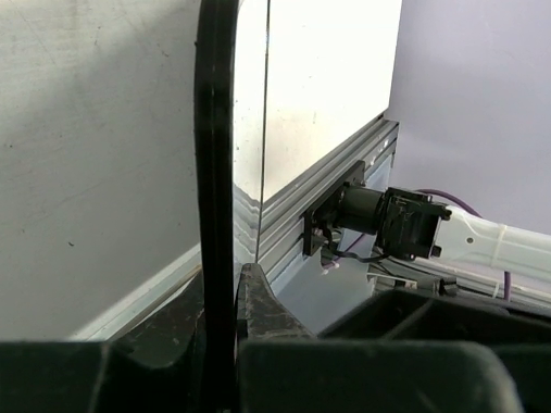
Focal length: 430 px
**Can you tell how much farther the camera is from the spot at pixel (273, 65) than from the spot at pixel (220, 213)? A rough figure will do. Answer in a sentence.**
Compared with the spot at pixel (220, 213), the spot at pixel (273, 65) is farther from the lens by 31cm.

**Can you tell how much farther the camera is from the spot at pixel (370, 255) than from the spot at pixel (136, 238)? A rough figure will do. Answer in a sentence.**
Compared with the spot at pixel (136, 238), the spot at pixel (370, 255) is farther from the lens by 62cm.

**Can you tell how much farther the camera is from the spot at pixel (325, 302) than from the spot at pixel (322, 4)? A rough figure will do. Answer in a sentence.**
Compared with the spot at pixel (322, 4), the spot at pixel (325, 302) is farther from the lens by 27cm.

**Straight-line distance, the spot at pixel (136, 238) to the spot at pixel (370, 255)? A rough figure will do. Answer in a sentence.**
Measured in 3D, the distance from the spot at pixel (136, 238) to the spot at pixel (370, 255) is 69cm.

